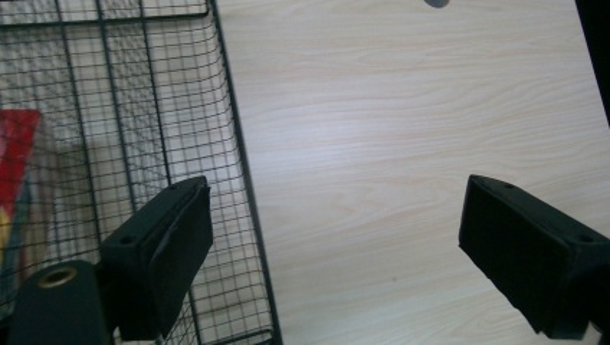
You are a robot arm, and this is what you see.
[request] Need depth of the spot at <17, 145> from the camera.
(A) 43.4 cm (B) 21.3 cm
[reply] (B) 21.3 cm
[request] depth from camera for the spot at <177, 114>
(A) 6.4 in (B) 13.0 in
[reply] (B) 13.0 in
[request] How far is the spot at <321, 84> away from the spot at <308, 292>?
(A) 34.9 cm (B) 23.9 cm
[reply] (B) 23.9 cm
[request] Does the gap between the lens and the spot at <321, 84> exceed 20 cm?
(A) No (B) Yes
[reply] (B) Yes
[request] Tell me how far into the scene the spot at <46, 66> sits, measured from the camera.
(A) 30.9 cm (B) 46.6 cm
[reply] (A) 30.9 cm
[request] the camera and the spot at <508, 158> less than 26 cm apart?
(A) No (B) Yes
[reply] (A) No
